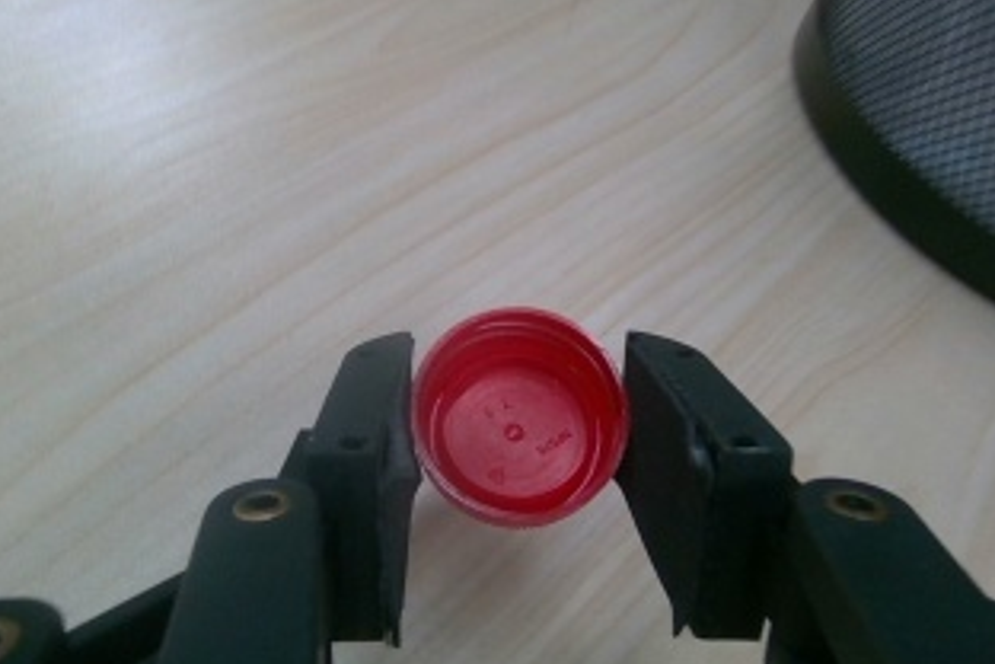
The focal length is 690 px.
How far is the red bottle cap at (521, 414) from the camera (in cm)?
9.2
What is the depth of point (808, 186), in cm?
20.5
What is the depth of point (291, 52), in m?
0.20
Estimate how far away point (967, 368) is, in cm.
17.6
